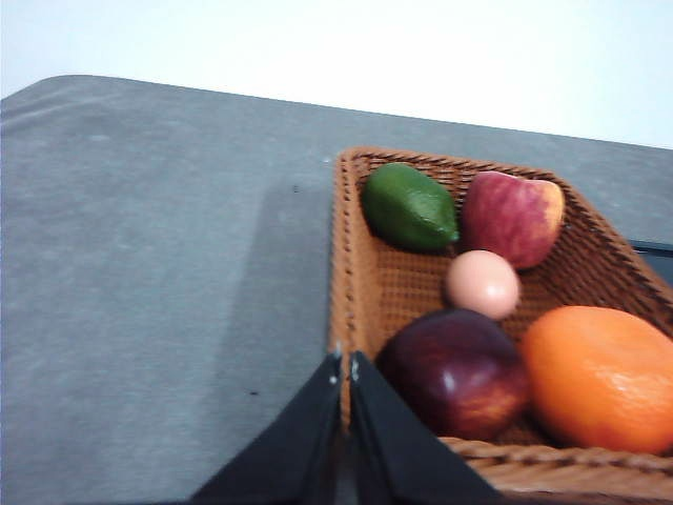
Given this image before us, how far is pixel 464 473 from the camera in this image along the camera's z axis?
0.075 m

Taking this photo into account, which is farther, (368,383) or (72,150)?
(72,150)

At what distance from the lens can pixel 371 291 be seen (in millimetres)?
293

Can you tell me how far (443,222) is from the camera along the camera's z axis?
1.145ft

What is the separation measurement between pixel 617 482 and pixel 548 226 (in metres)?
0.199

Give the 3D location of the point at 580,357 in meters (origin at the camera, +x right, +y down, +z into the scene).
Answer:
(0.104, 0.047, 0.216)

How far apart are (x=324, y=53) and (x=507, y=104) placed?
279 millimetres

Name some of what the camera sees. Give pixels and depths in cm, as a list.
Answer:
- egg (483, 285): 28.9 cm
- dark red apple (457, 372): 19.7 cm
- red-yellow apple (512, 218): 33.1 cm
- orange fruit (602, 377): 20.7 cm
- green fruit (410, 206): 34.8 cm

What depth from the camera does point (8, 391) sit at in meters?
0.236

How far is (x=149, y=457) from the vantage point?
218 mm

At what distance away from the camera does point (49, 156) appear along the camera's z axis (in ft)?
1.484

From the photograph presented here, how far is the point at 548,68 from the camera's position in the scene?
0.683 meters

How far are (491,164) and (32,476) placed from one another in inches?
14.72

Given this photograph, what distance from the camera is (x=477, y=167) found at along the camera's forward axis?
41.1 centimetres

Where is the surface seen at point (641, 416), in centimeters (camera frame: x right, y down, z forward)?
(12.1, 6.8, 19.9)

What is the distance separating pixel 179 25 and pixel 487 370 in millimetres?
630

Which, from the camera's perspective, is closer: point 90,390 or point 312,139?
point 90,390

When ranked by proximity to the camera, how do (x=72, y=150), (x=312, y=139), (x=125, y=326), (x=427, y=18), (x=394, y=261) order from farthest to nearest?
1. (x=427, y=18)
2. (x=312, y=139)
3. (x=72, y=150)
4. (x=394, y=261)
5. (x=125, y=326)
